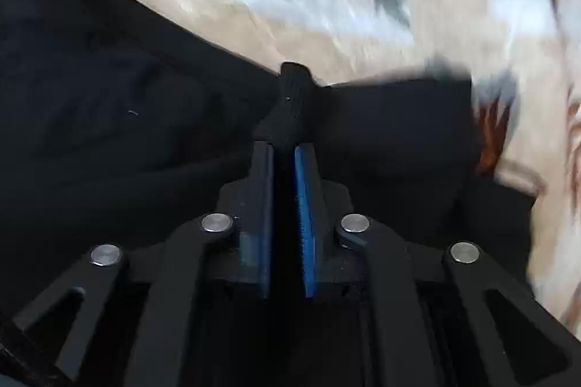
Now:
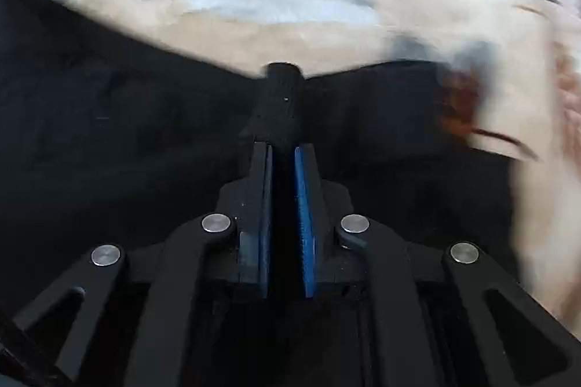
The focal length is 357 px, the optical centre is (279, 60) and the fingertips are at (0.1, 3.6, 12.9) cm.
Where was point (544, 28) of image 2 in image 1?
[560, 68]
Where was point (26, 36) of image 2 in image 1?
[52, 6]
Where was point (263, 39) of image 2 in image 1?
[304, 46]
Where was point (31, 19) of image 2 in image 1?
out of view
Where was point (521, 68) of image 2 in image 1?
[538, 105]
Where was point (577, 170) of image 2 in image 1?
[577, 207]
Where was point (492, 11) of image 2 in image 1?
[516, 45]
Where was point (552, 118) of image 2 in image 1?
[562, 157]
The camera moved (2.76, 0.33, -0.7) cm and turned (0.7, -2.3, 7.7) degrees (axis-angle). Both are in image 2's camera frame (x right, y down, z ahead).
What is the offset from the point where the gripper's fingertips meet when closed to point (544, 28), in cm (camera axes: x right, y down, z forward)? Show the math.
Match in image 1: (560, 68)
Lens distortion: too large to triangulate
Estimated depth ≈ 20.0 cm
Right of the camera ≈ 18.6 cm
Down from the camera ≈ -2.2 cm
Offset = (right, down, depth) - fingertips = (18.6, -2.2, 20.0) - (0.1, 3.6, 12.9) = (18.5, -5.8, 7.1) cm
If I closed now, would that point be between the fingertips? no
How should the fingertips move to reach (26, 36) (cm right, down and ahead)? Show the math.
Match in image 1: (52, 6)
Lens distortion: too large to triangulate
Estimated depth ≈ 16.2 cm
Right of the camera ≈ -14.1 cm
Down from the camera ≈ -1.3 cm
Offset = (right, down, depth) - fingertips = (-14.1, -1.3, 16.2) - (0.1, 3.6, 12.9) = (-14.2, -4.9, 3.3) cm
If I closed now, would that point be between the fingertips? no
